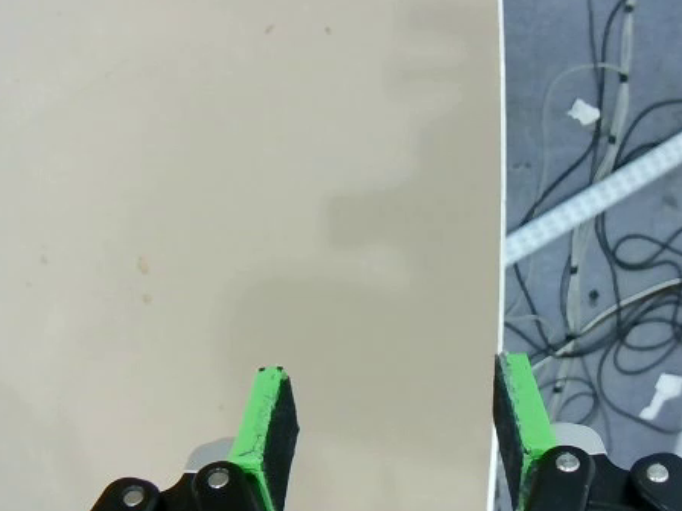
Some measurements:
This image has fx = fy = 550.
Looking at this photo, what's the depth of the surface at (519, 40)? 102.0 centimetres
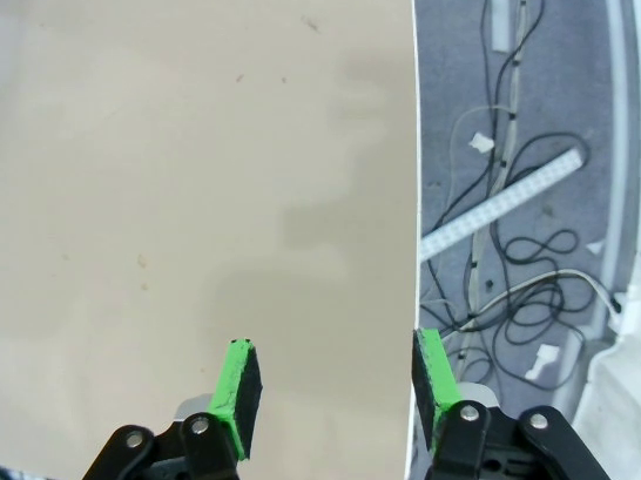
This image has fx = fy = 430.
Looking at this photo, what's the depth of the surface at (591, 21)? 94.3 centimetres
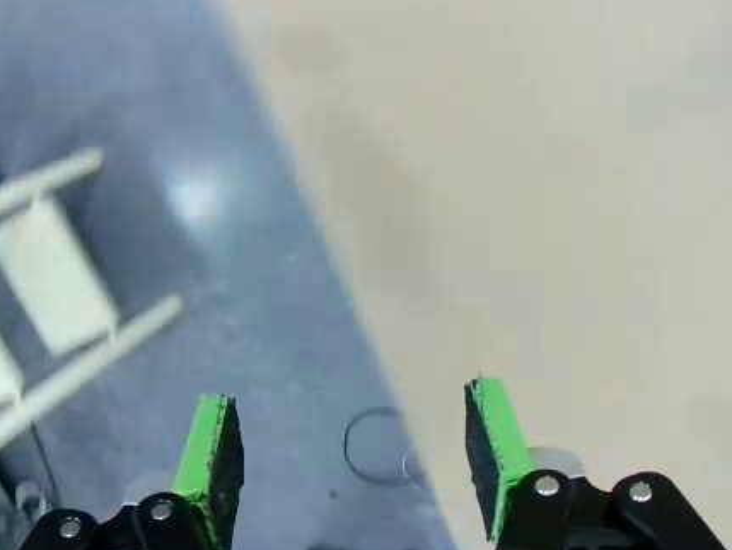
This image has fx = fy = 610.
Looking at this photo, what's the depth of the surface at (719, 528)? 34.9 centimetres
